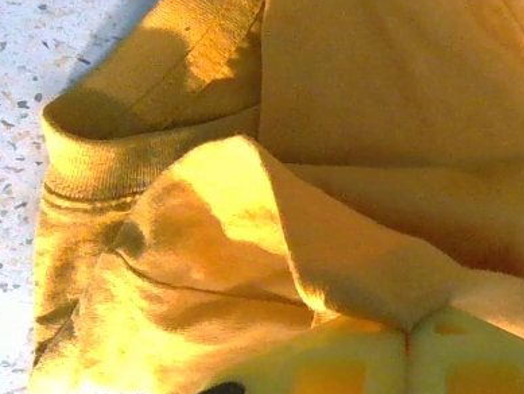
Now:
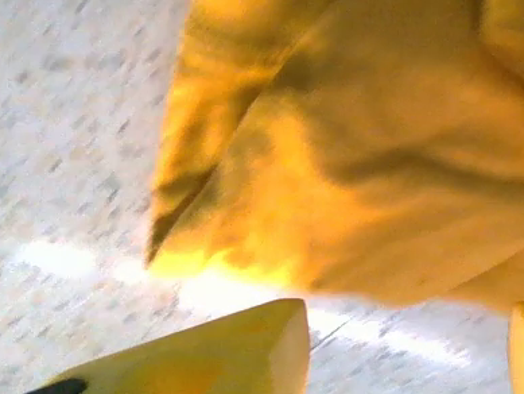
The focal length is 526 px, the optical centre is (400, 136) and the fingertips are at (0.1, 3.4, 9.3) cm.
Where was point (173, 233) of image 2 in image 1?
[43, 360]
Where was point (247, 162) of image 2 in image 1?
[96, 307]
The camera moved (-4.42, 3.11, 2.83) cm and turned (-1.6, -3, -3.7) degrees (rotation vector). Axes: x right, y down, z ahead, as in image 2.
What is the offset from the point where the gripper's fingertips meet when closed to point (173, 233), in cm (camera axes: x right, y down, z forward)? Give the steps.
Match in image 1: (43, 360)
Lens distortion: small
With the camera's turn undone = (43, 360) rotated by (1.6, 3, 3.7) degrees = (73, 314)
Parallax in x = 73 - 173 = -100 px
Pixels from centre = 73 - 400 = -327 px
Depth = (focal length * move right - pixels from centre * move ahead) / parallax = (526 * (-4.42) - (-327) * 2.83) / (-100) = (-2324.92 - (-925.41)) / (-100) = -1399.51 / (-100) = 14.0 cm
Right of the camera = (x - centre x) * depth / focal length = (173 - 400) * 14.0 / 526 = -6.0 cm
Down from the camera = (y - centre y) * depth / focal length = (233 - 136) * 14.0 / 526 = 2.6 cm
Offset = (right, down, depth) - fingertips = (-6.0, 2.6, 14.0) - (0.1, 3.4, 9.3) = (-6.1, -0.8, 4.7) cm
Is that point where the fingertips would close? no
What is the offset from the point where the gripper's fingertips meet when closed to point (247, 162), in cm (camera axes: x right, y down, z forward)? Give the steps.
Match in image 1: (96, 307)
Lens distortion: small
With the camera's turn undone = (96, 307) rotated by (1.6, 3, 3.7) degrees = (124, 268)
Parallax in x = 124 - 247 = -123 px
Pixels from centre = 124 - 400 = -276 px
Depth = (focal length * move right - pixels from centre * move ahead) / parallax = (526 * (-4.42) - (-276) * 2.83) / (-123) = (-2324.92 - (-781.08)) / (-123) = -1543.84 / (-123) = 12.6 cm
Right of the camera = (x - centre x) * depth / focal length = (247 - 400) * 12.6 / 526 = -3.7 cm
Down from the camera = (y - centre y) * depth / focal length = (162 - 136) * 12.6 / 526 = 0.6 cm
Offset = (right, down, depth) - fingertips = (-3.7, 0.6, 12.6) - (0.1, 3.4, 9.3) = (-3.8, -2.8, 3.3) cm
Is that point where the fingertips would close? no
